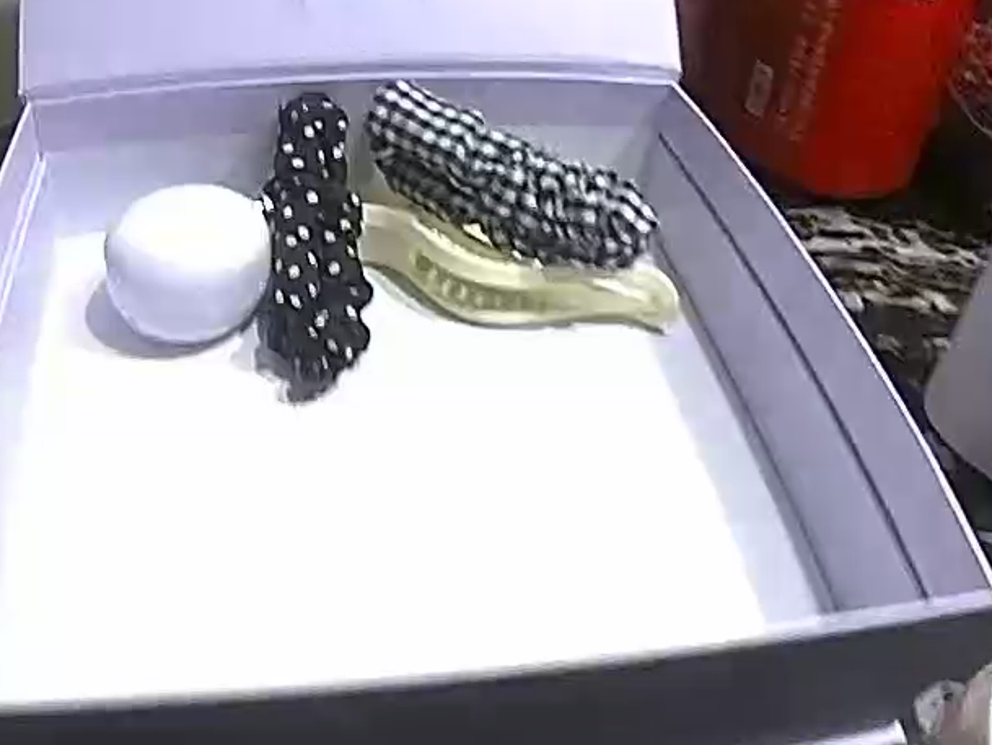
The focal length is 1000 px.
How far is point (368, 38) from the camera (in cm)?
29.8
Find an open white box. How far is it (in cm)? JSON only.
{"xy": [430, 695], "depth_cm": 16.9}
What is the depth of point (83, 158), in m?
0.30
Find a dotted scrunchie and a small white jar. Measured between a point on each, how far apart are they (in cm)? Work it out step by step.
Dotted scrunchie: at (316, 246), depth ≈ 28.5 cm
Small white jar: at (186, 266), depth ≈ 27.1 cm
Offset in the image plane ≈ 3.7 cm
Depth offset = 28.5 − 27.1 = 1.4 cm
Distance = √(offset in the image plane² + depth offset²) = √(3.7² + 1.4²) = 4.0 cm
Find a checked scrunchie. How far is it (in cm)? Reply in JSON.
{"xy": [512, 181], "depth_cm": 27.6}
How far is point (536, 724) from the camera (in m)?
0.18
